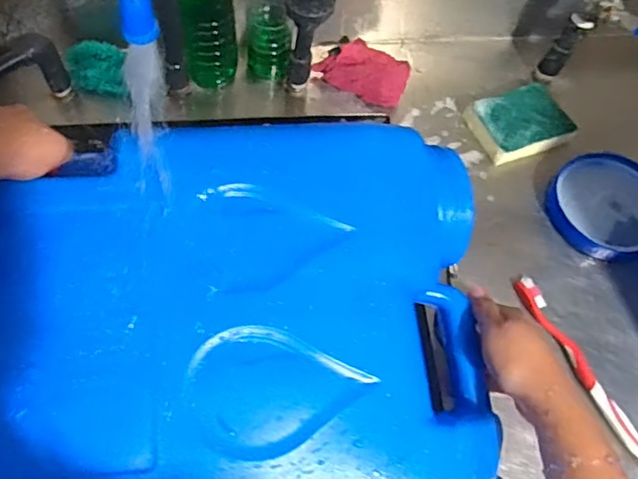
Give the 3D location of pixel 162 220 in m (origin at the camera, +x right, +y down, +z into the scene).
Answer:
(-0.116, -0.015, 0.400)

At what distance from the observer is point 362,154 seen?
1.500 ft

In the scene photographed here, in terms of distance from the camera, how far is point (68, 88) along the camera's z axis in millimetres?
648

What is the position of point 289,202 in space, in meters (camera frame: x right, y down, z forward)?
(-0.024, -0.029, 0.428)

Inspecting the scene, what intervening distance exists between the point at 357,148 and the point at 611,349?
35.6cm

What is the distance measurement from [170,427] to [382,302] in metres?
0.175

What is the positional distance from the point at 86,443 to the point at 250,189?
209 millimetres

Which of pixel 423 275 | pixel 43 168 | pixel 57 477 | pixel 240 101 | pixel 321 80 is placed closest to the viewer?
pixel 57 477

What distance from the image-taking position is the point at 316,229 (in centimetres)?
42.8

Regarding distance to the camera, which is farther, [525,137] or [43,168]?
[525,137]

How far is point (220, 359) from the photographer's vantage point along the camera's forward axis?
1.263 ft

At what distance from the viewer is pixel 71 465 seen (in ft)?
1.142

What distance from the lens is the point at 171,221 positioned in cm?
40.1

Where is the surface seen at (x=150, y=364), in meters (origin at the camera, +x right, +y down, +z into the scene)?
(-0.115, 0.085, 0.374)

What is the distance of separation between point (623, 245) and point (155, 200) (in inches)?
20.05

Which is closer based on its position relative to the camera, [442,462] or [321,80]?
[442,462]

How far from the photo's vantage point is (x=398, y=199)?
1.515 ft

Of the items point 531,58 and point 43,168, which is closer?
point 43,168

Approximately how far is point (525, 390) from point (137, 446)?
0.918 feet

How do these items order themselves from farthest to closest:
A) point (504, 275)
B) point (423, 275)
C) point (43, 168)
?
point (504, 275), point (423, 275), point (43, 168)

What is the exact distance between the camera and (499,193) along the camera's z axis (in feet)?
2.208

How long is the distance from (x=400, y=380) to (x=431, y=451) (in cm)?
4.9

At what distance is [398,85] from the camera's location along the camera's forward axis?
2.193 feet
